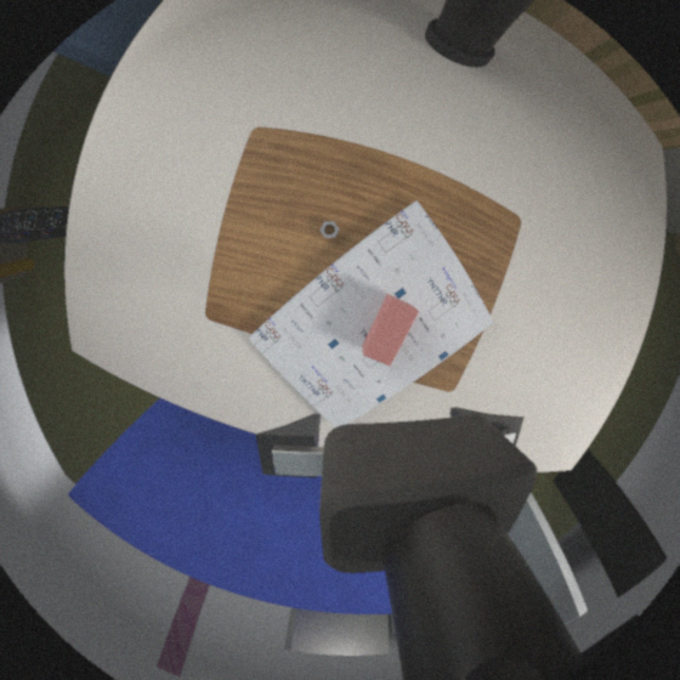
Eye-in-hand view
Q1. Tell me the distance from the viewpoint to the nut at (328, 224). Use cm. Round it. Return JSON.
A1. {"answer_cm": 22}

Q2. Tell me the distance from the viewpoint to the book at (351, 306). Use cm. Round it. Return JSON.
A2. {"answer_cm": 25}

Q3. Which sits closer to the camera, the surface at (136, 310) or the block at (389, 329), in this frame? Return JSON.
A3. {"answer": "block at (389, 329)"}

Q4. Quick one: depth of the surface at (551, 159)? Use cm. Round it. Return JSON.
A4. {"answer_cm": 18}

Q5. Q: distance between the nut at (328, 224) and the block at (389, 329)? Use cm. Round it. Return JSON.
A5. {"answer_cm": 12}

